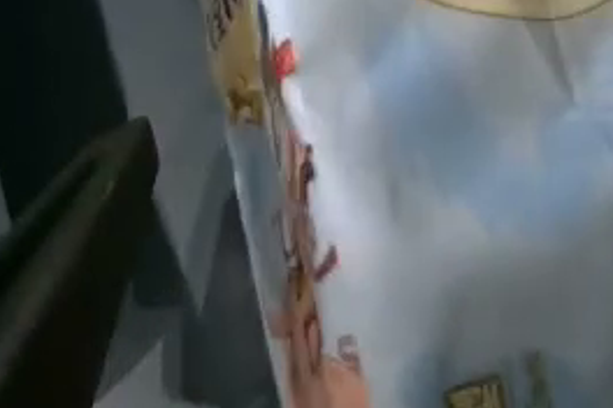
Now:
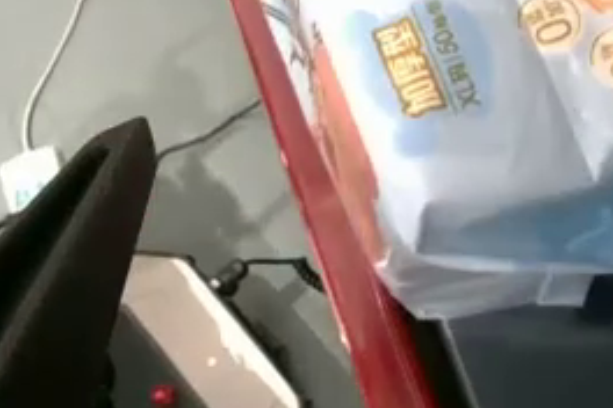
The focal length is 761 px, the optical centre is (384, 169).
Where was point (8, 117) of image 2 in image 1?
out of view
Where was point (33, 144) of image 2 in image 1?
out of view
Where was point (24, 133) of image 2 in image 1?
out of view
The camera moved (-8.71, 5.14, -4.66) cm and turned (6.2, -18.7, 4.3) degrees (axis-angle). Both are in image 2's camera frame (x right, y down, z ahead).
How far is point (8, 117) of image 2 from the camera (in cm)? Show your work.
In image 1: out of view, so can't triangulate
Estimated depth ≈ 125.5 cm
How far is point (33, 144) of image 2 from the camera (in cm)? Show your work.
In image 1: out of view, so can't triangulate
Estimated depth ≈ 123.8 cm
